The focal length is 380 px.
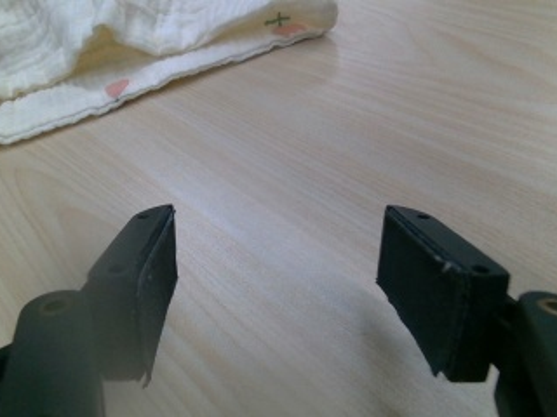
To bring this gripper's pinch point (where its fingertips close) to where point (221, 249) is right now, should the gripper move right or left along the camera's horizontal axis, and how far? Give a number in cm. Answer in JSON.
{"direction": "left", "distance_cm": 2.0}

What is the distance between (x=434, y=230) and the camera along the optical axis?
86 mm

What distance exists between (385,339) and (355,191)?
5.6 cm

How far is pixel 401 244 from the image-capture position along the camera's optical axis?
0.090 metres

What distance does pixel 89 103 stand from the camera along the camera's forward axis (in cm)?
19.2

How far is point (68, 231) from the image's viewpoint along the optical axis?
152mm

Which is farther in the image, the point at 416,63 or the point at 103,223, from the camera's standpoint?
the point at 416,63

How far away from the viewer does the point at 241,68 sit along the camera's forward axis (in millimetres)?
198

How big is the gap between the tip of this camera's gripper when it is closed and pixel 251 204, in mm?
41

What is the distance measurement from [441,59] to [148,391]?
18.8 centimetres

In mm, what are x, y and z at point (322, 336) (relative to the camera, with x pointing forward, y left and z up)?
(122, -14, -41)

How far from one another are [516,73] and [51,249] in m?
0.215

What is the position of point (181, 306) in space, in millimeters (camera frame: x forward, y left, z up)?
(131, 34, -35)

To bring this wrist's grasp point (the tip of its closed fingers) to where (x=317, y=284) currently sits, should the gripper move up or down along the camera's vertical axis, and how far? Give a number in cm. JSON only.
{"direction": "down", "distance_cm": 2.0}

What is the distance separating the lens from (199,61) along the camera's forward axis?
202mm

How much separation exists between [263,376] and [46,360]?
0.078 m

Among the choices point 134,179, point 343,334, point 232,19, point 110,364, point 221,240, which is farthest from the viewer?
point 232,19

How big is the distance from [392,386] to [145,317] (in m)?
0.079

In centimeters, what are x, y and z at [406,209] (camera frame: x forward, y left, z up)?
(9.6, -3.1, 0.0)

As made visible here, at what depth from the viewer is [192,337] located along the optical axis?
0.125 metres

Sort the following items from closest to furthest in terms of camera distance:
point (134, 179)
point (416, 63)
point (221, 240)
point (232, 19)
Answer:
point (221, 240), point (134, 179), point (416, 63), point (232, 19)

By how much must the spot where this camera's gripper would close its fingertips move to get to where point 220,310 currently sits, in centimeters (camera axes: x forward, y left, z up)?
(1.6, 1.9, -2.9)

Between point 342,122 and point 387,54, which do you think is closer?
point 342,122

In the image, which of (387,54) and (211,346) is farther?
(387,54)

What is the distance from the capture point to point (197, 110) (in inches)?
7.24

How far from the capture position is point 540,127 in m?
0.159
